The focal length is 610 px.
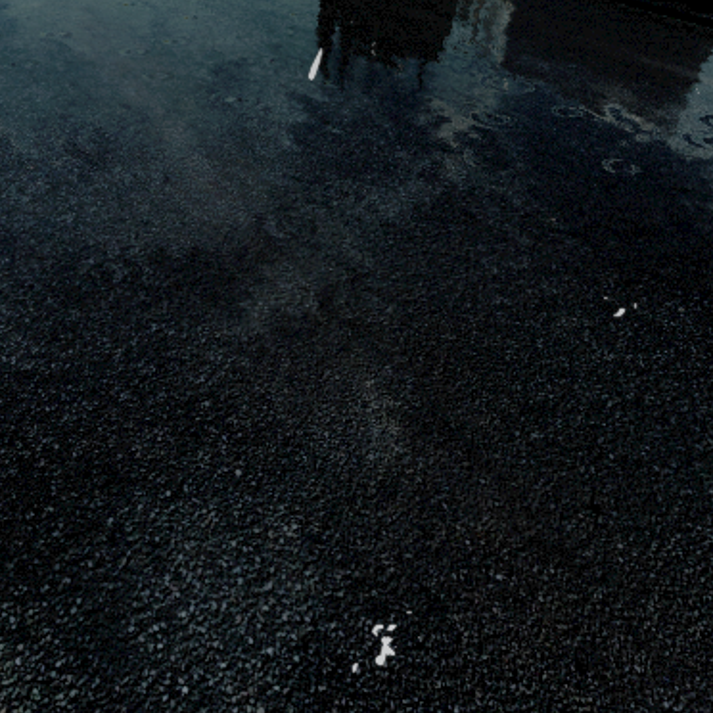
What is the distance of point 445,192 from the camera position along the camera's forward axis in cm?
279

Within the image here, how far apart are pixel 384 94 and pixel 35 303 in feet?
8.64

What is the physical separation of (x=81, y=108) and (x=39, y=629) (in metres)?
2.89

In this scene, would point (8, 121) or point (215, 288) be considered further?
point (8, 121)

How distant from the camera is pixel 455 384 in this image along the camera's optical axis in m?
1.86

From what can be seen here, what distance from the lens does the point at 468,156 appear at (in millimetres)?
3128

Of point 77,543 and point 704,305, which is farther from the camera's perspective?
point 704,305

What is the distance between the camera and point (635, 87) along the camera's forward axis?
13.9 feet

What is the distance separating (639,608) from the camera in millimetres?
1420

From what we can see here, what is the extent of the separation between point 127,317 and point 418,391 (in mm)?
940

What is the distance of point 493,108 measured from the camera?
3.70 metres

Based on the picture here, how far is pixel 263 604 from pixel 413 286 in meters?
1.26

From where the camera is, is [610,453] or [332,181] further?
[332,181]

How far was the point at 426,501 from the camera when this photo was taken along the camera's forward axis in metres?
1.54

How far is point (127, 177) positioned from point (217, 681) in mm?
2152

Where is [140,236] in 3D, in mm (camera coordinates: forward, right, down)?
(2250, -837, -465)

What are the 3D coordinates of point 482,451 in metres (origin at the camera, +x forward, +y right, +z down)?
(1.68, 0.31, 0.24)

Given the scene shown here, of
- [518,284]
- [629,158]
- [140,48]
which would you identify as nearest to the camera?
[518,284]

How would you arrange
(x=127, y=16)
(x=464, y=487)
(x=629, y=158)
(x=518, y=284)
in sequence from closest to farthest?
(x=464, y=487)
(x=518, y=284)
(x=629, y=158)
(x=127, y=16)

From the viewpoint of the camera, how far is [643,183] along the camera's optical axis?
308cm

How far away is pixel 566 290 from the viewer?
7.56ft

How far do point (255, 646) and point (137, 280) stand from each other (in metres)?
1.29

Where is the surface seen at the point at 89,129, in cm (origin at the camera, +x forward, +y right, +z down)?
(294, -138, -118)
